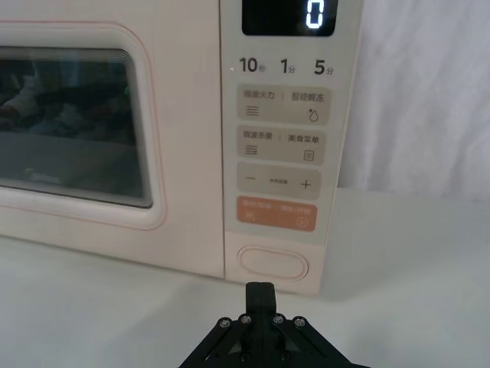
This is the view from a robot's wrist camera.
Prompt: Say the depth of the control panel at pixel <281, 145>. Answer in centimetres. No need to be exact.
Response: Roughly 20 cm.

Prompt: Along whichever side is longest, how long is the button at pixel <274, 261>? Answer in centimetres. No need to be exact.
Response: Roughly 6 cm.

Prompt: So how far is the button at pixel <274, 261> from the control panel at pixel <281, 145>? Answer in centimetres. No need to be exact.
Response: Roughly 10 cm.

